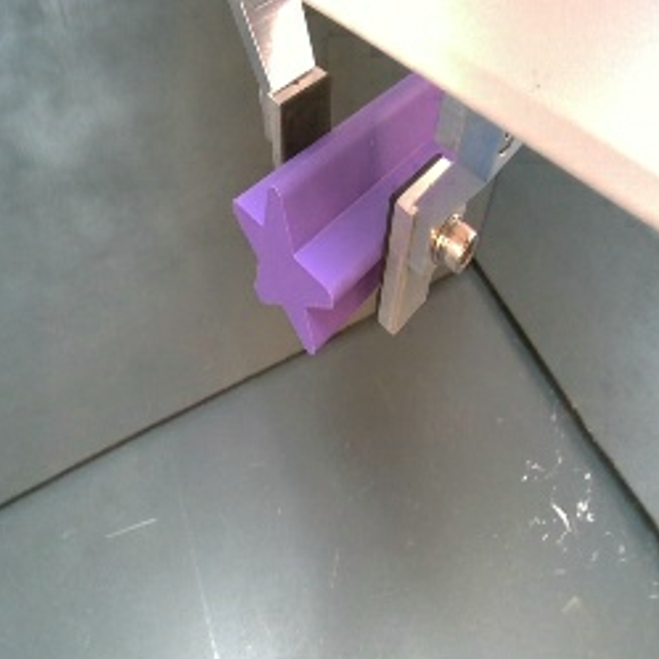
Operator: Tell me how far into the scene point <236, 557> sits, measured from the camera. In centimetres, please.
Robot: I'd estimate 24.0 centimetres.
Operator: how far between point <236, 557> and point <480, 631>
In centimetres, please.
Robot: About 14.0 centimetres, straight-line.
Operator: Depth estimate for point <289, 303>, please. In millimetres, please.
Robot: Point <289, 303> sits about 136 millimetres away.
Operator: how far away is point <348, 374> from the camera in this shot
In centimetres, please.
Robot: Looks like 29.4 centimetres.
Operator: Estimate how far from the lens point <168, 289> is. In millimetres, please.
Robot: About 257 millimetres from the camera.
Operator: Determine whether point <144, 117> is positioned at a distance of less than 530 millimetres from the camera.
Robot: Yes
